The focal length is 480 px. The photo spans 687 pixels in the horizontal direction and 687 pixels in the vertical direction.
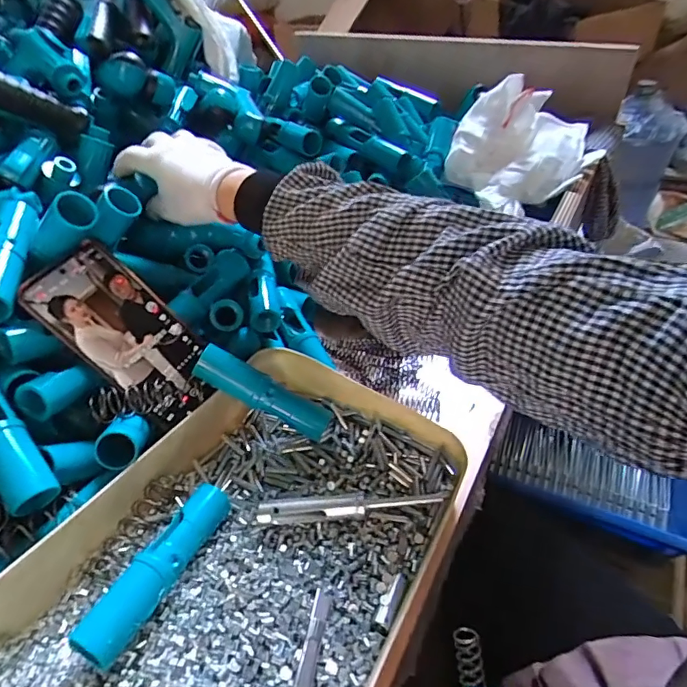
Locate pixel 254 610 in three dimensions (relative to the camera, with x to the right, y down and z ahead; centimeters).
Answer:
(-5.6, 16.8, 30.2)

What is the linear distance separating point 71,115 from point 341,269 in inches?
14.98

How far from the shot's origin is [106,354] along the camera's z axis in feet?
1.245

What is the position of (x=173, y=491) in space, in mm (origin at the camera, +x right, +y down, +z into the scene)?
(-135, 117, 382)

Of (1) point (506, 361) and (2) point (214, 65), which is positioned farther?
(2) point (214, 65)

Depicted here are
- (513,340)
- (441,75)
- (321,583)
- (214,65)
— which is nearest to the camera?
(513,340)

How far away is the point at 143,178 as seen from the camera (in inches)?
19.01

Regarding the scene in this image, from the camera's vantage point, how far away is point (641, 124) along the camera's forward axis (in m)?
1.382

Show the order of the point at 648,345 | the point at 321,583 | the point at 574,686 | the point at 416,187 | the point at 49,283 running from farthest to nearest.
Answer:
the point at 416,187 > the point at 574,686 > the point at 49,283 > the point at 321,583 > the point at 648,345

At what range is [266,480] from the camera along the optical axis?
39.8cm

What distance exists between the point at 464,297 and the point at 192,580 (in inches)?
10.18

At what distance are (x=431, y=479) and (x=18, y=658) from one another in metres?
0.292

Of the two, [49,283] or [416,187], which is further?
[416,187]

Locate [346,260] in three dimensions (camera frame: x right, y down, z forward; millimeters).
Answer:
(2, -57, 334)

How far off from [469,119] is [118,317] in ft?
1.518

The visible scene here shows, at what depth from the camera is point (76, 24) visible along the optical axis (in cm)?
59.7

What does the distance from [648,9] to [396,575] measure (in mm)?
1841

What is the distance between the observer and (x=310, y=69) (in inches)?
29.59

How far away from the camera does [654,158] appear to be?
140.9 centimetres

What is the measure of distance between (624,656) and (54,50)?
2.709 feet

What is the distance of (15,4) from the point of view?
2.466ft

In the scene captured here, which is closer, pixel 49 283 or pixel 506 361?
pixel 506 361

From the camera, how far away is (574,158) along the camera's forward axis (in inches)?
22.61
